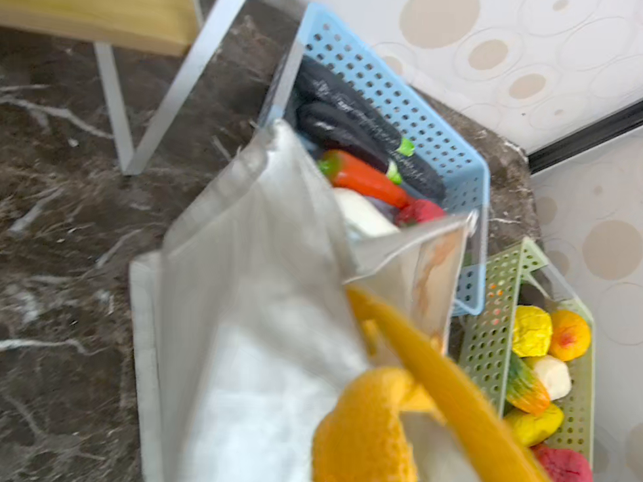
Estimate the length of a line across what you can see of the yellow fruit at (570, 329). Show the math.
True size ~ 6.5 cm
Opposite edges: (568, 360), (572, 312)
Apparent size = sqrt((572 - 568)**2 + (360 - 312)**2) = 48 px
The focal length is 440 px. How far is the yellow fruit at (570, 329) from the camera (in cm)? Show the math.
Distance from the camera = focal length * true size / apparent size = 440 * 6.5 / 48 = 59.6 cm
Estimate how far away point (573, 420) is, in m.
0.63
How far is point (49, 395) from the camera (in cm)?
28.8
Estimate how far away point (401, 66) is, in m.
0.65
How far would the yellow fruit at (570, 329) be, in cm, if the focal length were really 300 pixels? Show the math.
Distance from the camera = focal length * true size / apparent size = 300 * 6.5 / 48 = 40.6 cm
